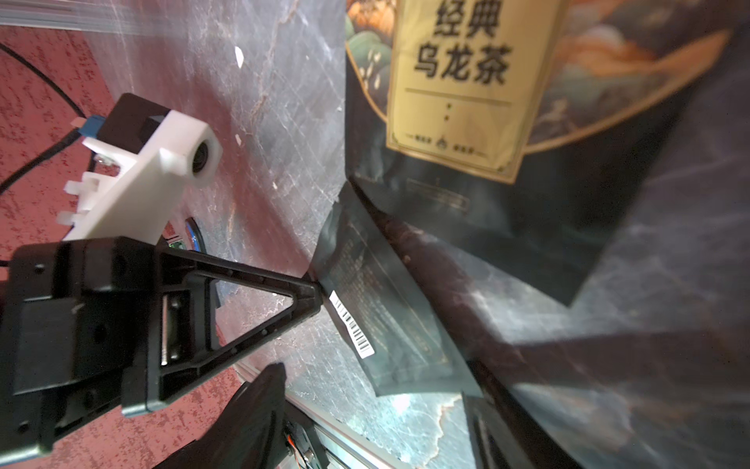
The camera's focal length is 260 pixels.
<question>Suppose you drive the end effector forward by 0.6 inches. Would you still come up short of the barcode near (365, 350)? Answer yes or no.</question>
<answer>yes</answer>
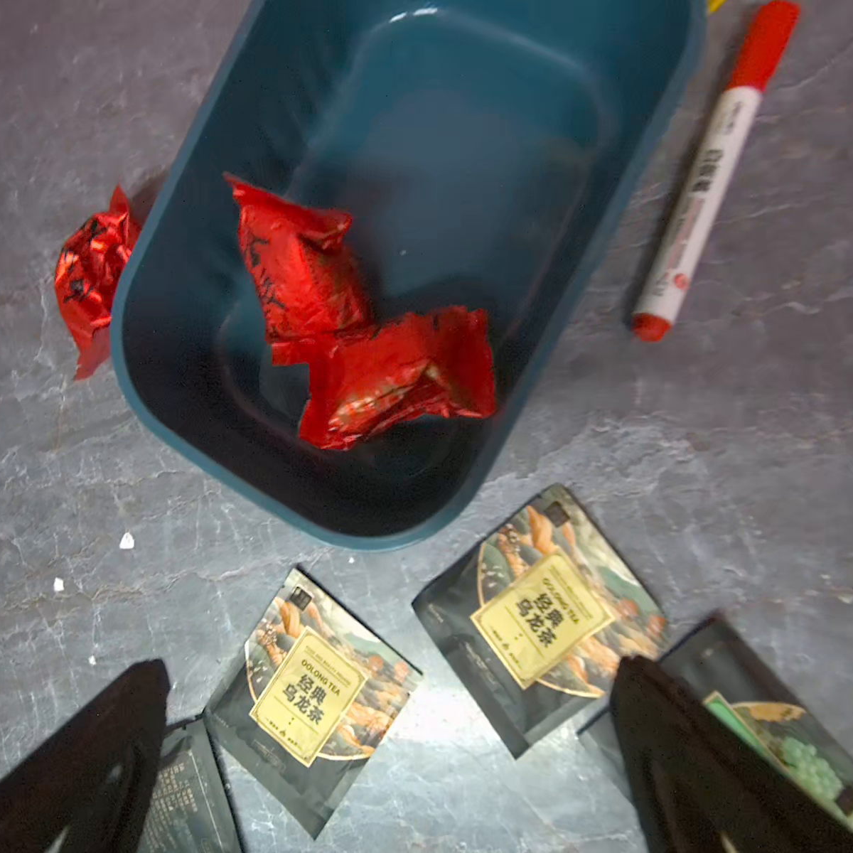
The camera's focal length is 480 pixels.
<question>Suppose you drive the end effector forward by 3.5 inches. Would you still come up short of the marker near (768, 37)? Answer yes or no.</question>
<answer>yes</answer>
